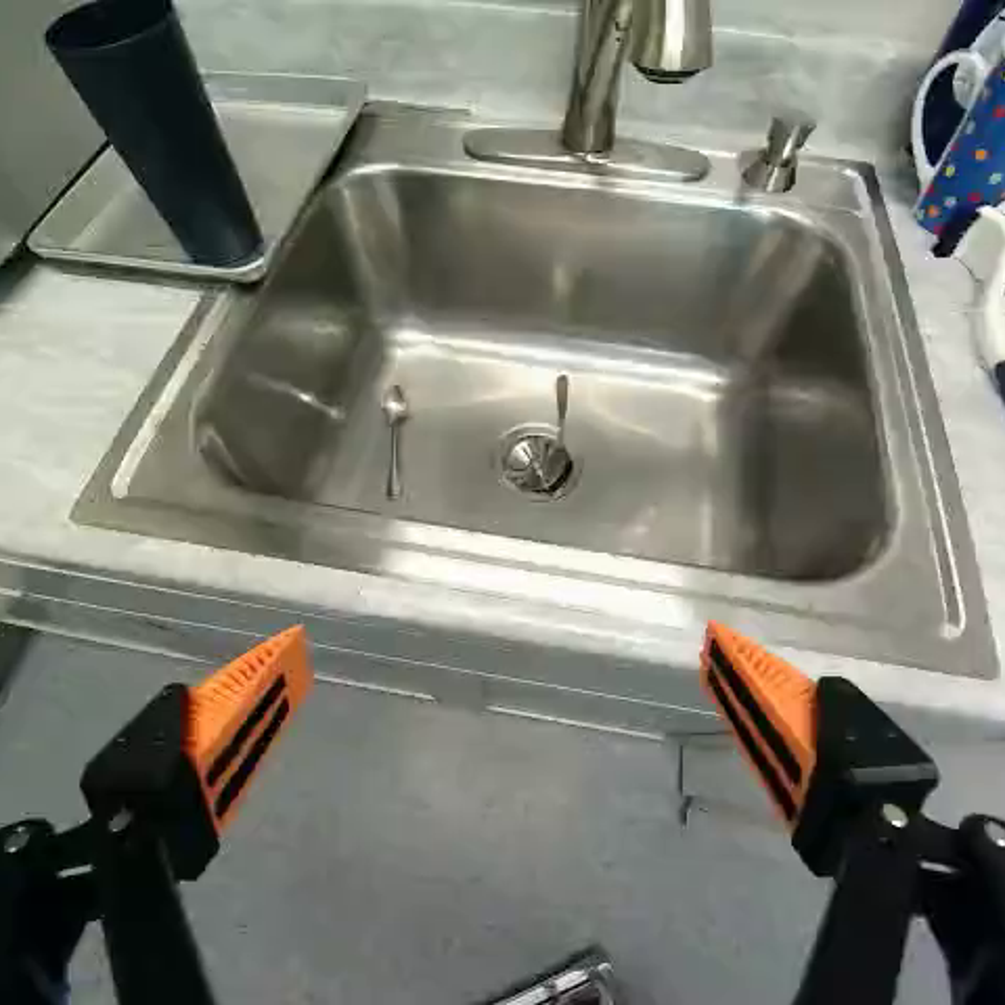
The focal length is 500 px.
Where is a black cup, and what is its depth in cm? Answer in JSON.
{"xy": [164, 130], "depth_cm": 35.8}
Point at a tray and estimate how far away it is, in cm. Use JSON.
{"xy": [287, 130], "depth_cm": 56.2}
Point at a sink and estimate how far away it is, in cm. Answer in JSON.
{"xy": [668, 480], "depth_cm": 61.8}
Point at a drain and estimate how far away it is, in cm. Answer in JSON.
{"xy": [537, 459], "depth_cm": 63.8}
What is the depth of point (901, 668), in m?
0.313
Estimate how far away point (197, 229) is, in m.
0.428
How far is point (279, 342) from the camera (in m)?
0.487
